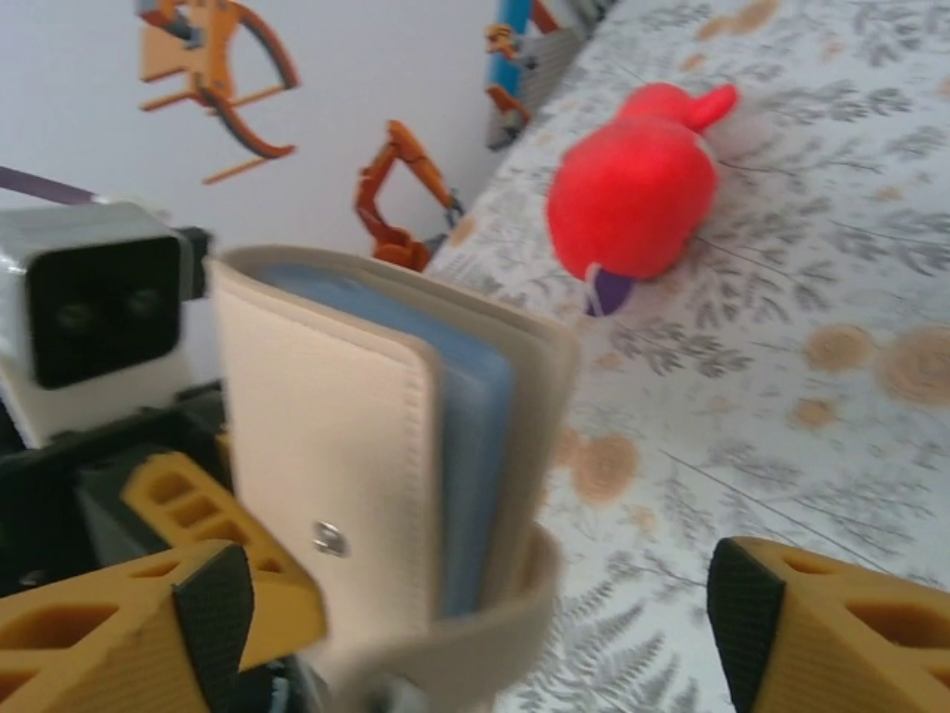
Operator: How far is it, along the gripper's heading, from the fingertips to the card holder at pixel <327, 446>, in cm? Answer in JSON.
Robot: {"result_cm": 2.2}
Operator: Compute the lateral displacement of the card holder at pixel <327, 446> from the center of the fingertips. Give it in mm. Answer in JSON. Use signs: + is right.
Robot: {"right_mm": -29}
